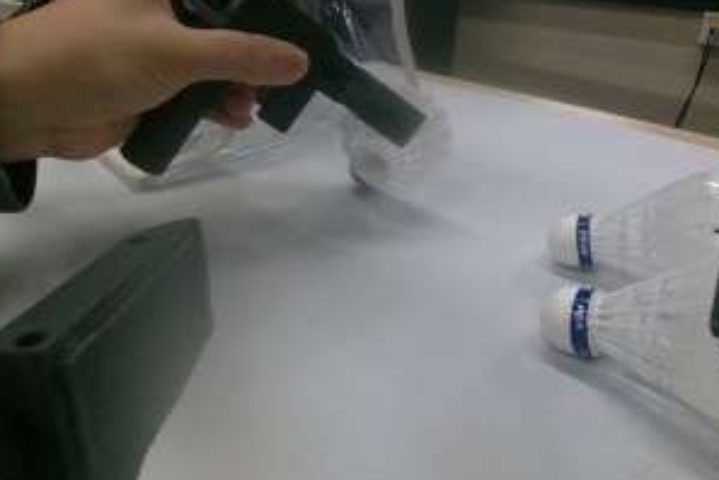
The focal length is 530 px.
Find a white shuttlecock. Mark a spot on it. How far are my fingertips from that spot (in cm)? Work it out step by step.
Where the fingertips would meet: at (454, 231), depth ≈ 11.2 cm
White shuttlecock: at (640, 326), depth ≈ 17.6 cm
Ahead = object depth - fingertip depth = 17.6 - 11.2 = 6.4 cm
Right of the fingertips ≈ 6.8 cm
Down from the fingertips ≈ 3.6 cm
Straight-line distance = √(ahead² + right² + down²) = √(6.4² + 6.8² + 3.6²) = 10.0 cm
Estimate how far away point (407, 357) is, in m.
0.205
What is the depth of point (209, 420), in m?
0.177
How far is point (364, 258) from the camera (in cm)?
27.0
